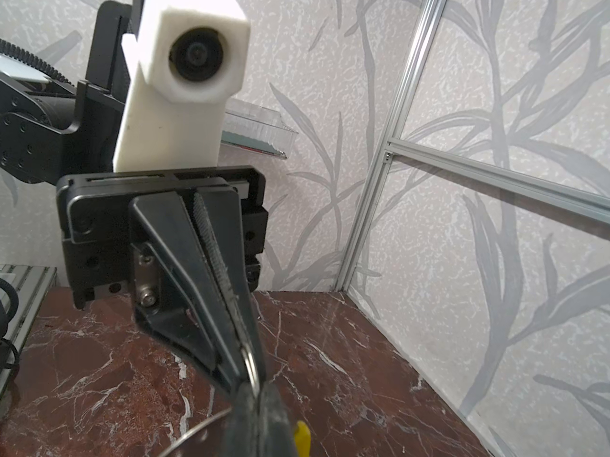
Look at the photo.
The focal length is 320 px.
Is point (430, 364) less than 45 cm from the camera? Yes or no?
No
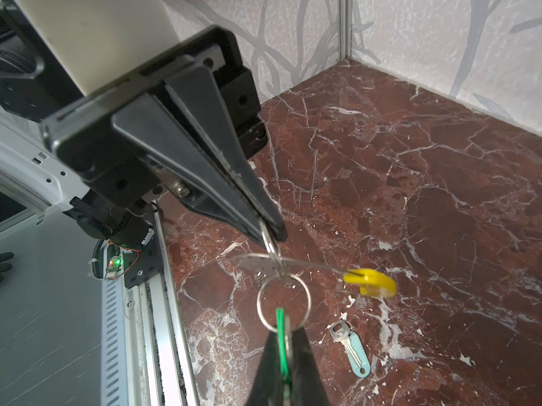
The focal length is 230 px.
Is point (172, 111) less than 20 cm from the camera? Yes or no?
Yes
